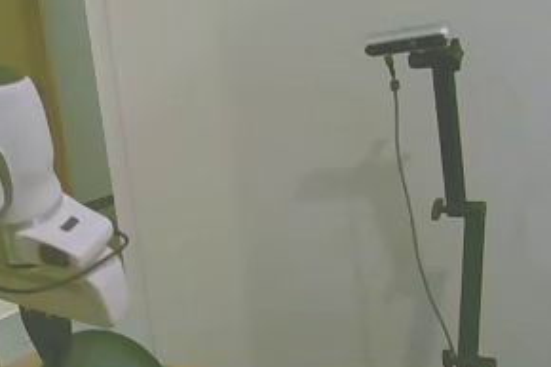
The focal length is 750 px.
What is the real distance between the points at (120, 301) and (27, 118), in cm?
20.2
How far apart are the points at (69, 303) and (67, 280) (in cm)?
2.7
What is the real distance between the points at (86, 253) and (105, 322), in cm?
8.3
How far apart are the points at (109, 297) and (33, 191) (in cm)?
12.5
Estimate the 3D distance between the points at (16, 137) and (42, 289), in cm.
17.6
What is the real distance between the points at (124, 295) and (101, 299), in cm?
3.6
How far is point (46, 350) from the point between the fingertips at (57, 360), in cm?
2.7
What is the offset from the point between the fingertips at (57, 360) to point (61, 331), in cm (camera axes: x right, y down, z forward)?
1.0, -3.6, -4.0
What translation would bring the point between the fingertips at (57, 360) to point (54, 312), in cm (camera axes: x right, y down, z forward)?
0.6, -5.9, -6.8
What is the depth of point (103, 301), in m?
0.714
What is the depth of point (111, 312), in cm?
72.5
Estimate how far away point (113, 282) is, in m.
0.721
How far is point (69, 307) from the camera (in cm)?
74.8
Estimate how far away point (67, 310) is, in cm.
75.3
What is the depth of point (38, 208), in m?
0.686
